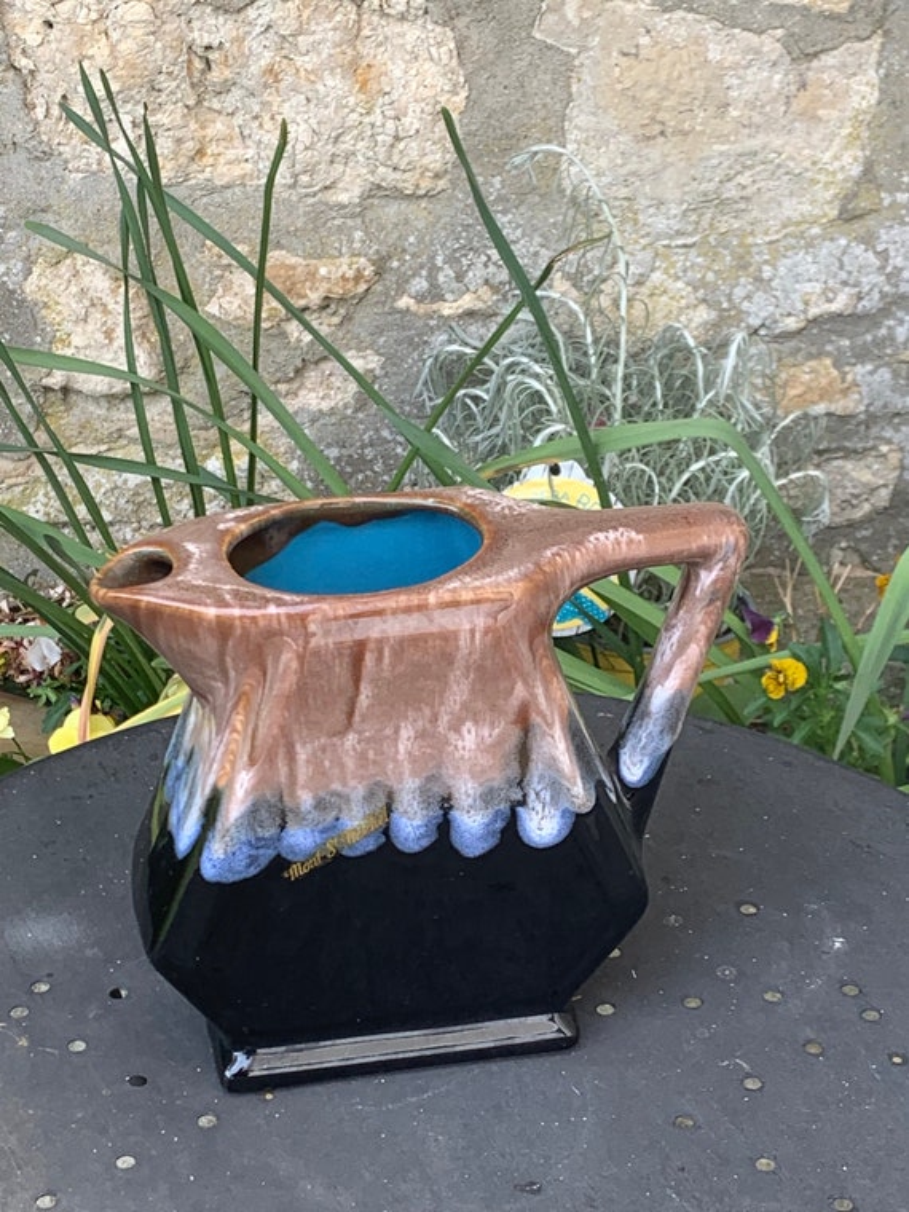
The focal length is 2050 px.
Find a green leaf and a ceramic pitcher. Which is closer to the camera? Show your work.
Green leaf: pixel (535, 310), depth ≈ 78.7 cm
Ceramic pitcher: pixel (399, 771), depth ≈ 59.7 cm
Compare the depths: 59.7 < 78.7
Closer: ceramic pitcher
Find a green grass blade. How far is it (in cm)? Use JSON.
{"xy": [142, 259], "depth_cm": 90.1}
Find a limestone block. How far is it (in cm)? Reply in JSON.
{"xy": [292, 284], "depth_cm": 120.4}
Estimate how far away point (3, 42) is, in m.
1.144
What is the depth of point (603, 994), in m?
0.671
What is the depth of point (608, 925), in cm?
63.7
